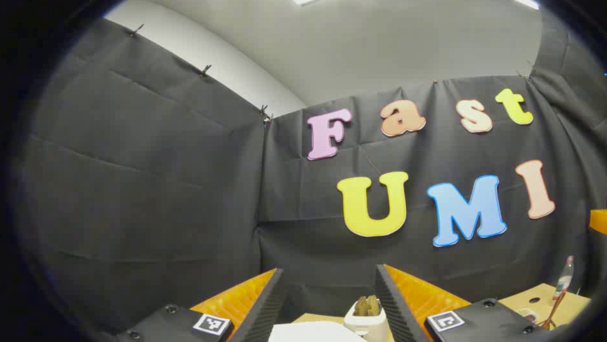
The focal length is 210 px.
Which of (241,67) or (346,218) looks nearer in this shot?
(346,218)

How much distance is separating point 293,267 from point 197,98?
4.106ft

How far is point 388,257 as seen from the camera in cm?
78.9

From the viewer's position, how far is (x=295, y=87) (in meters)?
2.974

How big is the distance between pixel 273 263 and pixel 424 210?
863 mm

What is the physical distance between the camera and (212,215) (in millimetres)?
980

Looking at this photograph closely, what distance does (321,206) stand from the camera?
106.1cm

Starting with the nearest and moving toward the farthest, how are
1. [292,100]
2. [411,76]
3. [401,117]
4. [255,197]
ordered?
[401,117], [255,197], [411,76], [292,100]

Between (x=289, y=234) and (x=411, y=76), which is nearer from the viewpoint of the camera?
(x=289, y=234)

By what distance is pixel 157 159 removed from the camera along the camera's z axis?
2.627 ft

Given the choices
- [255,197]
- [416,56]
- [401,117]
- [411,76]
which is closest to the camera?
[401,117]

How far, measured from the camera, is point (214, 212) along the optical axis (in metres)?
1.003

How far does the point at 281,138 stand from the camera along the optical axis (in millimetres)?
1437

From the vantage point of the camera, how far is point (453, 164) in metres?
0.791

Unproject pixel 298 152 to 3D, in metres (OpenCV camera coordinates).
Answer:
(-0.034, -0.133, 1.304)

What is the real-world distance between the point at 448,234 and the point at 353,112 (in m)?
0.967

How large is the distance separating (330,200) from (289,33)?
2.334 meters

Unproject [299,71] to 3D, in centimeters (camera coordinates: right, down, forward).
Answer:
(-10.0, -162.4, 262.5)

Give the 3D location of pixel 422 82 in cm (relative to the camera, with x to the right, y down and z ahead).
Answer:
(74.5, -66.7, 105.1)

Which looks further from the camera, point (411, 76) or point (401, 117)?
point (411, 76)

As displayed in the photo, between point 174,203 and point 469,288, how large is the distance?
1.427 m

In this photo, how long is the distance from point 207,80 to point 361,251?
4.919ft

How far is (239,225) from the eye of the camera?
1.109 m
